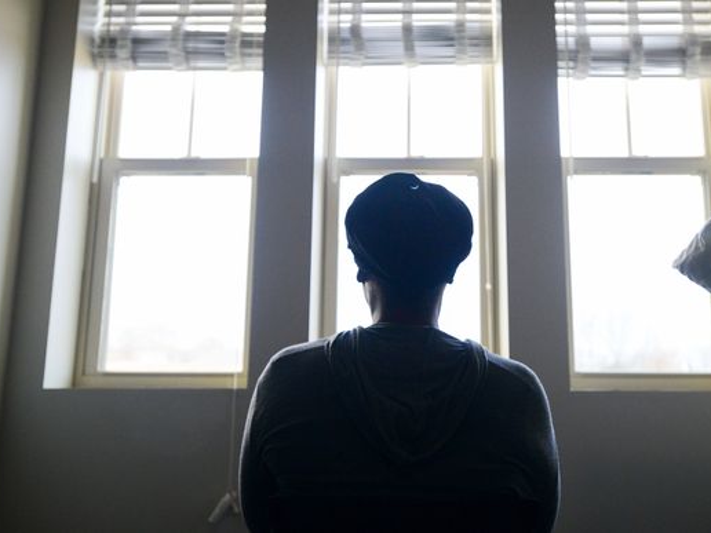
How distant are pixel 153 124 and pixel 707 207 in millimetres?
1903

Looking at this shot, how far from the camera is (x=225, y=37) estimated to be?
7.34 feet

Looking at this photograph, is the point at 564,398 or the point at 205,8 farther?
the point at 205,8

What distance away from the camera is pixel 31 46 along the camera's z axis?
2.18 m

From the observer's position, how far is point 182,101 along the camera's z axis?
233 centimetres

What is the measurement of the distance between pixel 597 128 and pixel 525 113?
33cm

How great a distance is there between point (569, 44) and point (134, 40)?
1.47 metres

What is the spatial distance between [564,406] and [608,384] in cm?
24

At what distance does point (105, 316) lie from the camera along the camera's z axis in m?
2.21

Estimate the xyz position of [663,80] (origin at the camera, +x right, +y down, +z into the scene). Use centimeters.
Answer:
(107, -65, 219)

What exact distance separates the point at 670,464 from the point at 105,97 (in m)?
2.17

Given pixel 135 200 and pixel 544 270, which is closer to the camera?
pixel 544 270

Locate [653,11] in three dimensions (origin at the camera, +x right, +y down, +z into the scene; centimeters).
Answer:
(100, -86, 213)

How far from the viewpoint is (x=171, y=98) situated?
7.70ft

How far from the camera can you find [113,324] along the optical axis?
2212 millimetres

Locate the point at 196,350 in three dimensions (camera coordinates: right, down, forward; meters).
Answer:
(-0.51, 0.27, 2.16)

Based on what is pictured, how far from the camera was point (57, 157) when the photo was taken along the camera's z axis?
2.15 meters

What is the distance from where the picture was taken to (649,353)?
2.00m

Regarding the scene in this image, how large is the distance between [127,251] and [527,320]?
4.36ft

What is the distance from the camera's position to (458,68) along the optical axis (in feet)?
7.44
